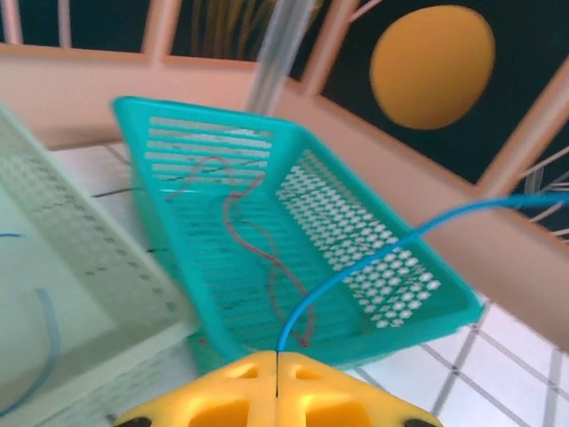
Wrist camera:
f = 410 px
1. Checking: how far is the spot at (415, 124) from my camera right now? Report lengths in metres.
0.658
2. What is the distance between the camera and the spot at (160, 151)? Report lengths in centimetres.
47.7
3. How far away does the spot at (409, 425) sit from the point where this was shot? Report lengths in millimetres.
62
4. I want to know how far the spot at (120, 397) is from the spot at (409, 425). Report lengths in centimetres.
25.4
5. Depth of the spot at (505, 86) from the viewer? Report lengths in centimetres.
57.8
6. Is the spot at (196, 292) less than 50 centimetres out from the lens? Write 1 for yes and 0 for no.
1
